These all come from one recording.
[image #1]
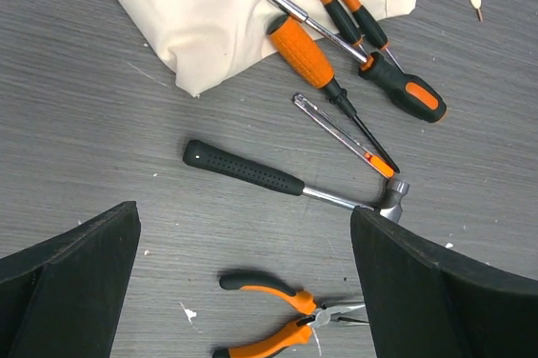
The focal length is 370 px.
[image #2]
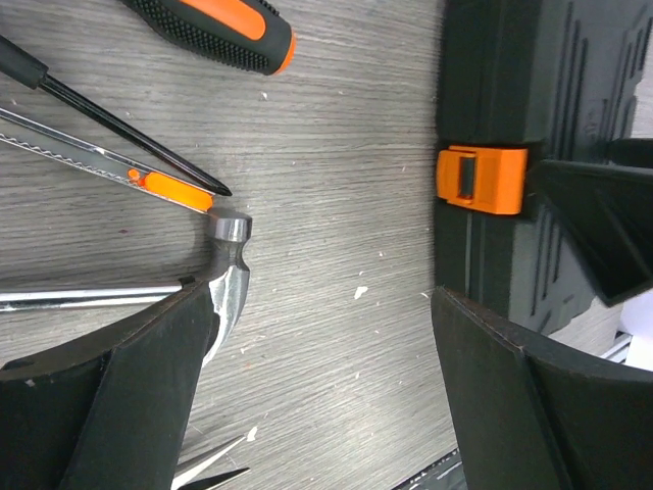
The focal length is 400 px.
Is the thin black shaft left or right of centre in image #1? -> right
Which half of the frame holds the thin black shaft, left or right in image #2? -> left
